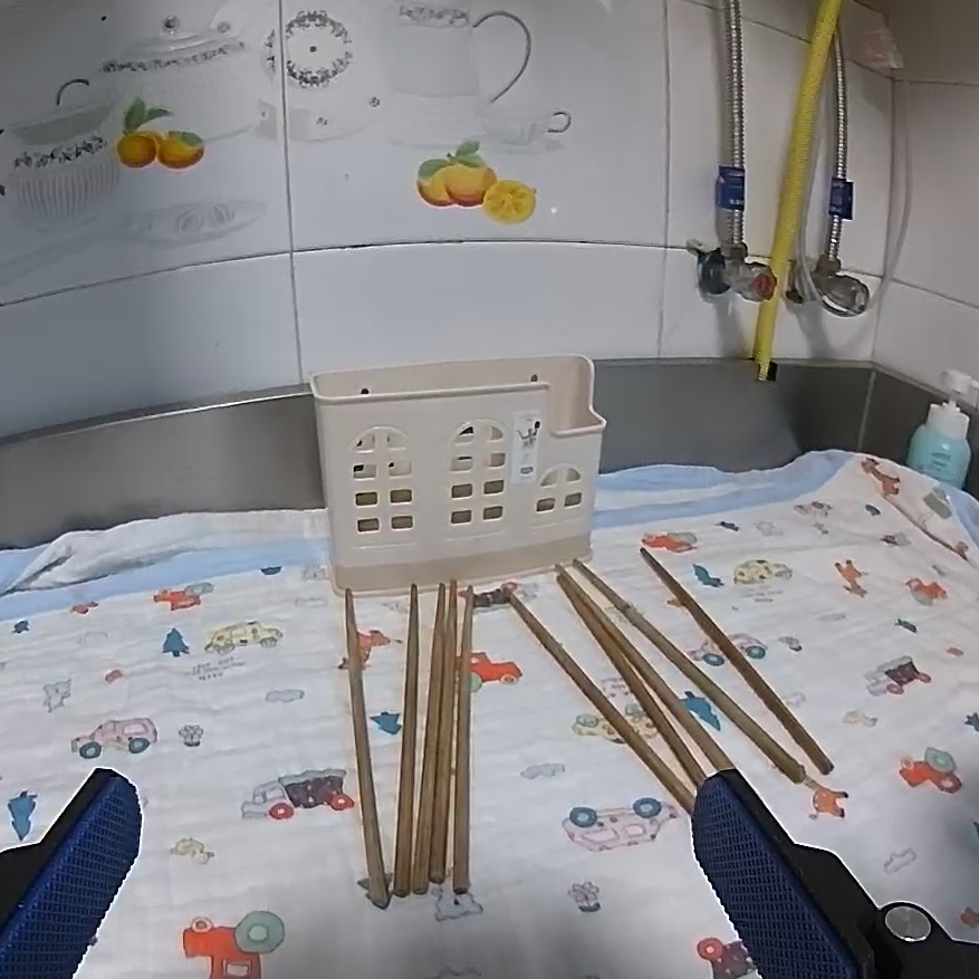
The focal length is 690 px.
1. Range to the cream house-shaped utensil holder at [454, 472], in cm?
~43.5cm
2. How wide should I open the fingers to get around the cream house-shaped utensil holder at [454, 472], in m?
~0.188m
